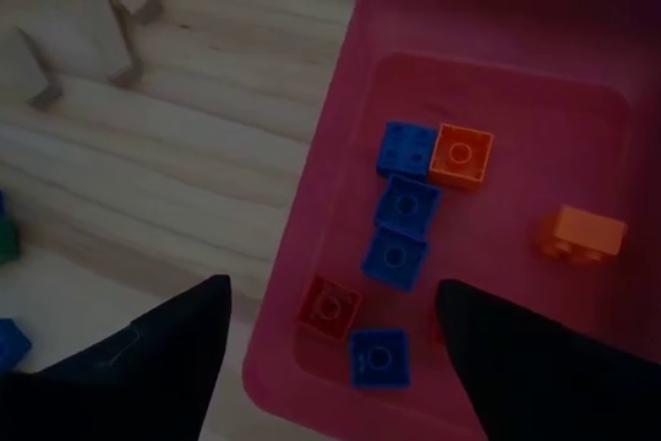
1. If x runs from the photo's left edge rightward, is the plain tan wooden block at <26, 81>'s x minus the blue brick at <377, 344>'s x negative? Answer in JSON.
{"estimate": "yes"}
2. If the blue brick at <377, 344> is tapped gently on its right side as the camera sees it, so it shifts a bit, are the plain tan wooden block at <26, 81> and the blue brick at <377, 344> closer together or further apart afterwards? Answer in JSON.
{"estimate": "closer together"}
